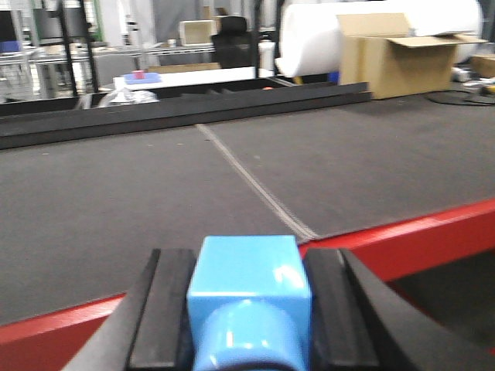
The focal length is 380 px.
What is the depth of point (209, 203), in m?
0.793
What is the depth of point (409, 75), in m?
1.575
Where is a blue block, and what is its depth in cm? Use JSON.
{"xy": [250, 293], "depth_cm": 8.6}
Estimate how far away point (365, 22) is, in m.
1.699
